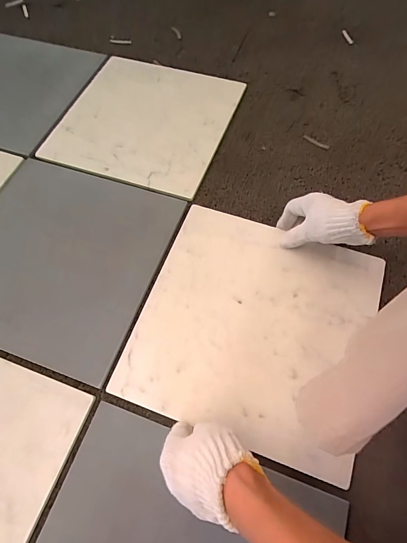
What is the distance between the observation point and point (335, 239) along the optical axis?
1.395 feet

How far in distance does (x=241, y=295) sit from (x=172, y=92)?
1.462ft

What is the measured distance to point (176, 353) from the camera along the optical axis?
0.430 meters

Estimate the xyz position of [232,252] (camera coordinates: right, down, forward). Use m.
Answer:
(0.044, -0.029, 0.496)

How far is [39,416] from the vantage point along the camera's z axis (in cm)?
40.0

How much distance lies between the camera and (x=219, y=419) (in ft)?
1.285

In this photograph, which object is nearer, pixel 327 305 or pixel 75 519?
pixel 75 519

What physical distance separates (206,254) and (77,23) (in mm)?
763

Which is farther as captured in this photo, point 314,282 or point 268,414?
point 314,282

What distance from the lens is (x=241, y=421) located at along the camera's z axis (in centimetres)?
39.1

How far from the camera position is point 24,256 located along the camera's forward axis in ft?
1.590

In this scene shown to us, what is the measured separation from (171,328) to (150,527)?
0.710 ft

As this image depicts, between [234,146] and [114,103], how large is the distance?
251 millimetres

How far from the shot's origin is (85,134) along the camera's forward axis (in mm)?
612

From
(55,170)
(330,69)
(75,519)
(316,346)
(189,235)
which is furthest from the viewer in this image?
(330,69)

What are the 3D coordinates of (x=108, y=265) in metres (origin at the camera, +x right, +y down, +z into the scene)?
(-0.147, -0.009, 0.504)

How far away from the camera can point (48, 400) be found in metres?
0.409

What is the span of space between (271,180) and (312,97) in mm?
229

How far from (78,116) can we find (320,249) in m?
0.519

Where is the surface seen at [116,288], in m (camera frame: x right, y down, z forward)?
(-0.131, 0.026, 0.490)

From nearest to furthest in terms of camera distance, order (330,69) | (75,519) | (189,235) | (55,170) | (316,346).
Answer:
1. (75,519)
2. (316,346)
3. (189,235)
4. (55,170)
5. (330,69)

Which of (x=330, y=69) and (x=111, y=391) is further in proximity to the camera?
(x=330, y=69)

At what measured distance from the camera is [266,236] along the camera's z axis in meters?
0.502
